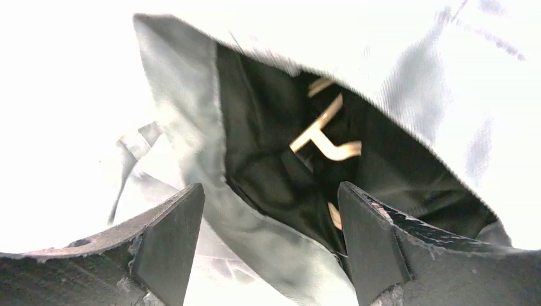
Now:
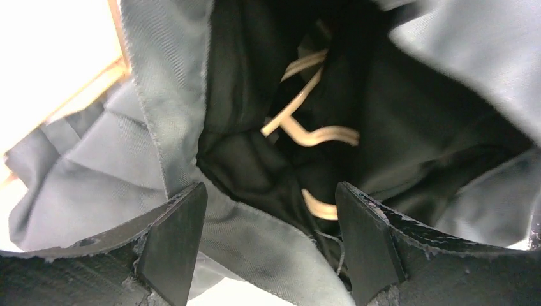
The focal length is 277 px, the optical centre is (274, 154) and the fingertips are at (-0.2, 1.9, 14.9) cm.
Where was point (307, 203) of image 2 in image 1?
[332, 218]
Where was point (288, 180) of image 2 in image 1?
[314, 198]
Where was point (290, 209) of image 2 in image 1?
[315, 225]
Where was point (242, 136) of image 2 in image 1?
[269, 155]
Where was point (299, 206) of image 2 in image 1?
[325, 223]
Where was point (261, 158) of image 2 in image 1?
[288, 175]
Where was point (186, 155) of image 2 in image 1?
[207, 169]
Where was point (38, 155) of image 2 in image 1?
[121, 161]
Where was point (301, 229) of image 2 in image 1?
[323, 244]
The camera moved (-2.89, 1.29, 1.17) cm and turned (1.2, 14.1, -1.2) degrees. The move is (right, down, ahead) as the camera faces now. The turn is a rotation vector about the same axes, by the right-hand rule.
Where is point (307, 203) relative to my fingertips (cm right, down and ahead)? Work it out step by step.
Same point in image 1: (332, 218)
Lens distortion: small
Corrected for the turn = (332, 218) rotated by (-1.2, -14.1, 1.2) degrees = (262, 223)
Shift in x = 262 - 307 = -45 px
Pixels from centre = 262 - 274 = -12 px
Depth = (focal length · move right - pixels from centre · move ahead) / shift = (277 · (-2.89) - (-12) · 1.17) / (-45) = (-800.53 - (-14.04)) / (-45) = -786.49 / (-45) = 17.5 cm
Right of the camera = (x - centre x) · depth / focal length = (307 - 274) · 17.5 / 277 = 2.1 cm
Down from the camera = (y - centre y) · depth / focal length = (203 - 154) · 17.5 / 277 = 3.1 cm
From the fingertips = (right, down, depth) - fingertips = (2.1, 3.1, 17.5) - (-0.2, 1.9, 14.9) = (2.3, 1.2, 2.6) cm
Between the fingers? no
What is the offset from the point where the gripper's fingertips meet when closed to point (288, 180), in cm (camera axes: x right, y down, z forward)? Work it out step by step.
Same point in image 1: (314, 198)
Lens distortion: small
Corrected for the turn = (314, 198) rotated by (-1.2, -14.1, 1.2) degrees = (244, 204)
Shift in x = 244 - 288 = -44 px
Pixels from centre = 244 - 274 = -30 px
Depth = (focal length · move right - pixels from centre · move ahead) / shift = (277 · (-2.89) - (-30) · 1.17) / (-44) = (-800.53 - (-35.1)) / (-44) = -765.43 / (-44) = 17.4 cm
Right of the camera = (x - centre x) · depth / focal length = (288 - 274) · 17.4 / 277 = 0.9 cm
Down from the camera = (y - centre y) · depth / focal length = (180 - 154) · 17.4 / 277 = 1.6 cm
From the fingertips = (right, down, depth) - fingertips = (0.9, 1.6, 17.4) - (-0.2, 1.9, 14.9) = (1.1, -0.3, 2.5) cm
Between the fingers? no
